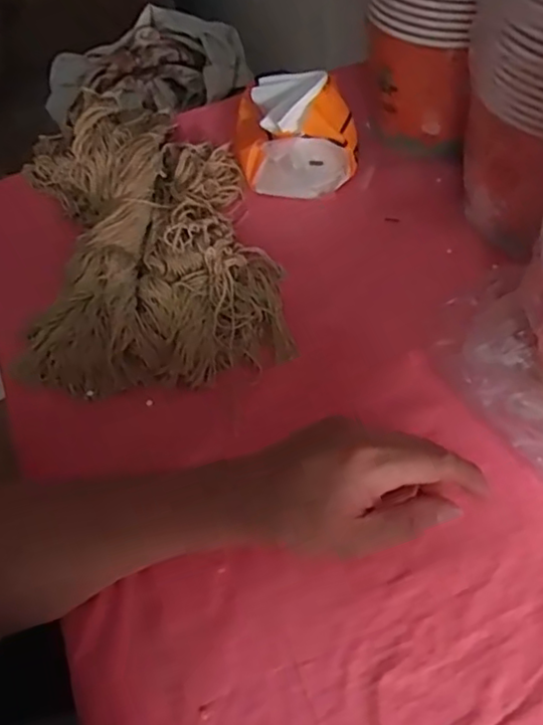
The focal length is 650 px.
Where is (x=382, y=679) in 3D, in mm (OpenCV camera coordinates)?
(69, 196, 402)

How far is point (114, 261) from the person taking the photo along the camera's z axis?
0.56 m

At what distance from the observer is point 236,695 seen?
40.5cm

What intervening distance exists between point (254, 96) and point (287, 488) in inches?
18.32

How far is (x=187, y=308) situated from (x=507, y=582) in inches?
12.52

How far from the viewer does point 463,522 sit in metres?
0.45

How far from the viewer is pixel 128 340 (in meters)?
0.53

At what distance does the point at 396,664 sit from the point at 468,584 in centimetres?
7.0

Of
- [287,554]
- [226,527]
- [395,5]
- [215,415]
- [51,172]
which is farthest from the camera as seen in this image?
[51,172]

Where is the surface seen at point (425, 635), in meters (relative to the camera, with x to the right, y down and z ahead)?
(0.098, 0.173, 0.413)

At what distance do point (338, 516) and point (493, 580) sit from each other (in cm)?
12.8

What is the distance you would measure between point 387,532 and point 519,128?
32.2 cm

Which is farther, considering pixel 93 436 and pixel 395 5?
pixel 395 5

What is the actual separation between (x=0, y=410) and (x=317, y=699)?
65.7cm

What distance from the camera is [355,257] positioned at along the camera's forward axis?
0.61m

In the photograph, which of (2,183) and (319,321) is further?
(2,183)

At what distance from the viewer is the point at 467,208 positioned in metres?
0.62

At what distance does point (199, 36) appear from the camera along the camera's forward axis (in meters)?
1.15

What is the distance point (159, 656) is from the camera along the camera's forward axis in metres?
0.42

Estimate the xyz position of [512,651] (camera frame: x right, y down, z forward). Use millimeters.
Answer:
(150, 179, 403)

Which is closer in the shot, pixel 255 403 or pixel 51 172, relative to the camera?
pixel 255 403

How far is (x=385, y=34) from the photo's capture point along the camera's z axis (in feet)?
1.96

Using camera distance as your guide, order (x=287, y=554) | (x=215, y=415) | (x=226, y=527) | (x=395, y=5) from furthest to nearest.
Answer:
(x=395, y=5), (x=215, y=415), (x=287, y=554), (x=226, y=527)
